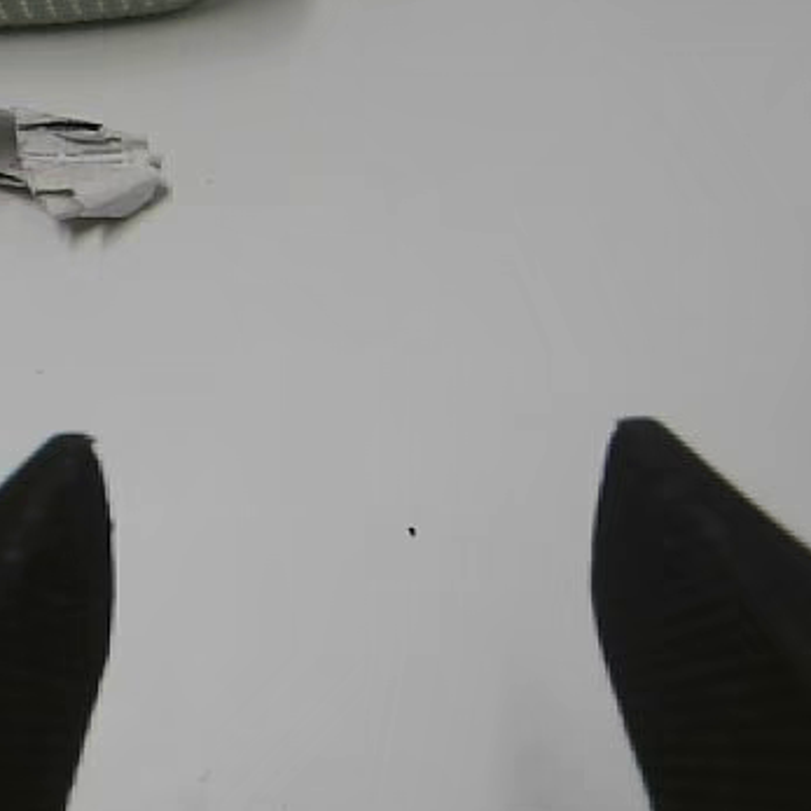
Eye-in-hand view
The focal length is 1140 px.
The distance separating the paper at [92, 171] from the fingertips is 341mm.
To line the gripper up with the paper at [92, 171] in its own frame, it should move 96mm left and 73mm down.
